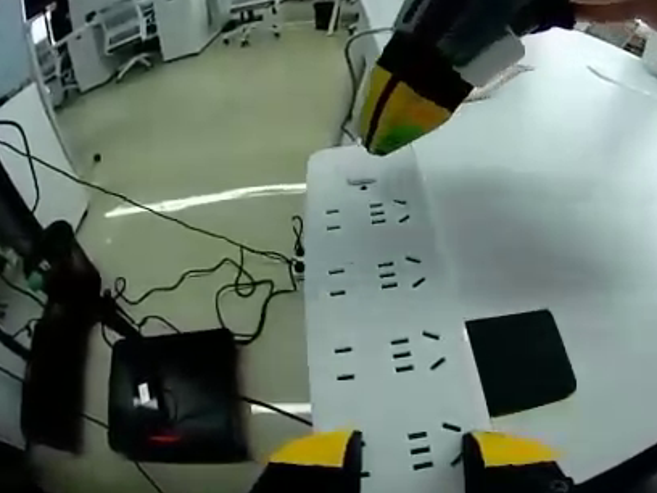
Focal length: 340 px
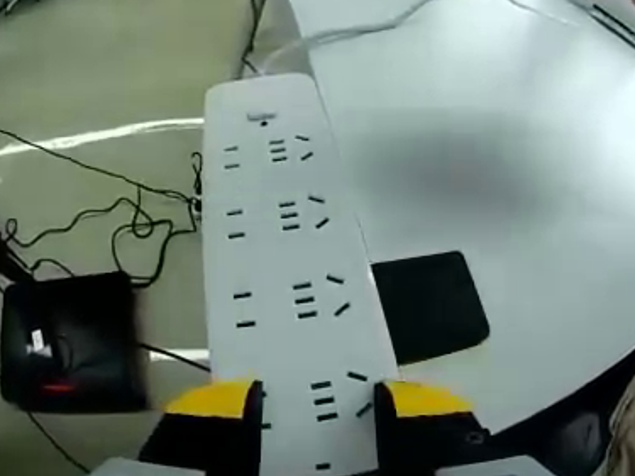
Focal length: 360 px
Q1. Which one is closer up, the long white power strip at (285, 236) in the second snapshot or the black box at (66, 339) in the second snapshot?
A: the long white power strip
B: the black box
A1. A

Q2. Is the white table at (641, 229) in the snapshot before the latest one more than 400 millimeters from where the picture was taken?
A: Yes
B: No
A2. B

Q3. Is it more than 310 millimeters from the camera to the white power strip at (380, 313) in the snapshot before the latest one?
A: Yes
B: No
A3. B

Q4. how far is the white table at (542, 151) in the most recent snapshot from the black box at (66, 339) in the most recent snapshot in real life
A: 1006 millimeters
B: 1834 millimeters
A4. A

